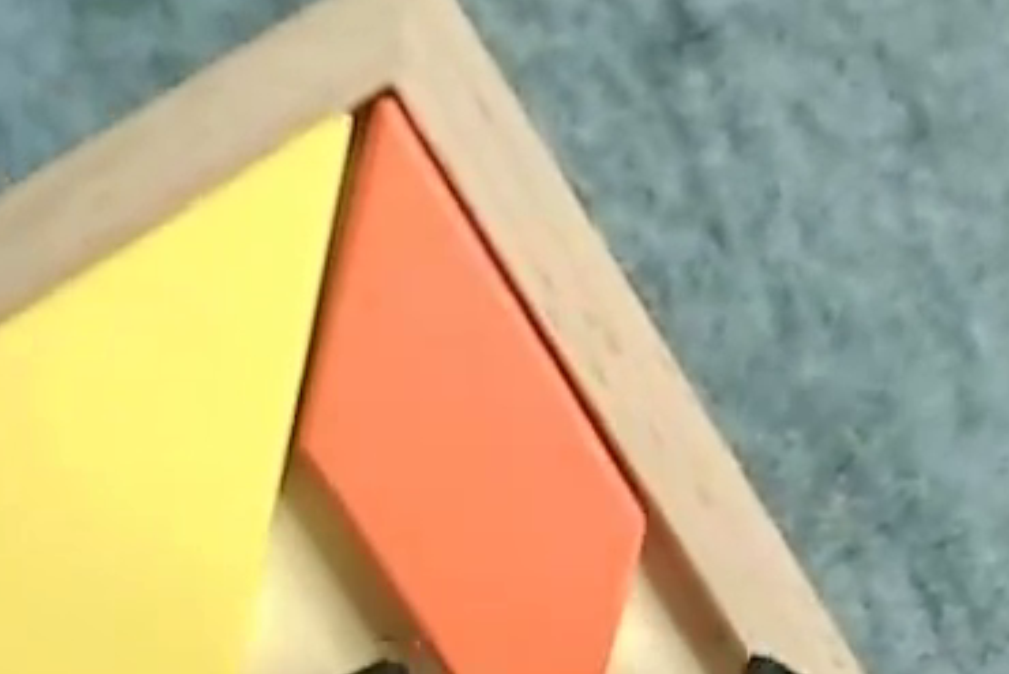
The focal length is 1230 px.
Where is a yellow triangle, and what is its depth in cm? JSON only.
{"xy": [4, 522], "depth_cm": 11.4}
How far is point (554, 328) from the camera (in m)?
0.12
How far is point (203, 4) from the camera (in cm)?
12.1
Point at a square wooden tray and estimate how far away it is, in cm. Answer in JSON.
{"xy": [519, 195], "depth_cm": 12.0}
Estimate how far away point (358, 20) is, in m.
0.12
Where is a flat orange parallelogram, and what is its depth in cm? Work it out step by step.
Pixel: (464, 470)
Endpoints: (361, 533), (577, 399)
Size in pixels = sqrt((577 - 361)^2 + (533 - 399)^2) = 254 px
Actual size: about 2.5 cm
Distance = focal length * actual size / size in pixels = 1230 * 2.5 / 254 = 12.1 cm
